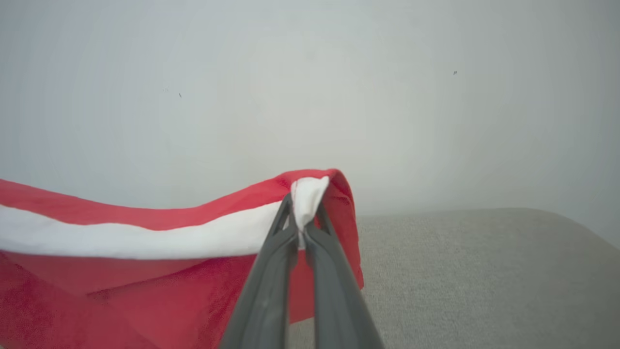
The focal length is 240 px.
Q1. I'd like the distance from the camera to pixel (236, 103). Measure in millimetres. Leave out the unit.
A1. 523

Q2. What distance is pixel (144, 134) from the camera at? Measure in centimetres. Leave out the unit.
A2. 59.1

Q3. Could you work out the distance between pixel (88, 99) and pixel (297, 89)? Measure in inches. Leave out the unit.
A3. 21.0

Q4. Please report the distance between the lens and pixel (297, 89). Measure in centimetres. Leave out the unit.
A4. 49.4

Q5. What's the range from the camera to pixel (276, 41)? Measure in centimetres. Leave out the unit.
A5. 46.3

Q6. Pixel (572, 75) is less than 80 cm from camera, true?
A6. Yes

